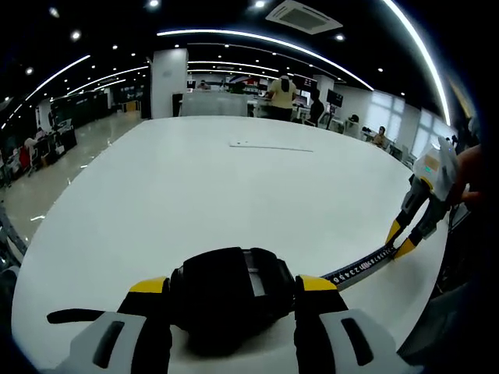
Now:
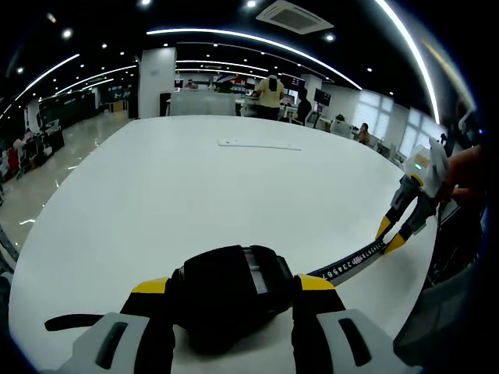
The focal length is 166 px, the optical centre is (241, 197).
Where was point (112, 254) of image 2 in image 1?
[117, 251]
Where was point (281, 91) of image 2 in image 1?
[294, 92]
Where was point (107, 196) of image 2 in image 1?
[116, 195]
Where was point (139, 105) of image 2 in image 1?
[152, 105]
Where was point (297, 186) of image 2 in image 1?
[306, 188]
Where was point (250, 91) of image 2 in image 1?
[263, 92]
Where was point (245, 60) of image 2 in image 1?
[257, 61]
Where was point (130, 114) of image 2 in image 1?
[143, 114]
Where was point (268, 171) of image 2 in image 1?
[278, 172]
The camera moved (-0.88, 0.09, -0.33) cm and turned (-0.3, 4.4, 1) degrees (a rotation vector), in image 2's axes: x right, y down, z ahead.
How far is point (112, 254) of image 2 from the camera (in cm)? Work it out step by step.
In image 1: (117, 251)
Lens distortion: too large to triangulate
Depth ≈ 14.8 cm
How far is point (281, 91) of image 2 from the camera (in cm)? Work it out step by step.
In image 1: (294, 92)
Lens distortion: too large to triangulate
Depth ≈ 270.8 cm
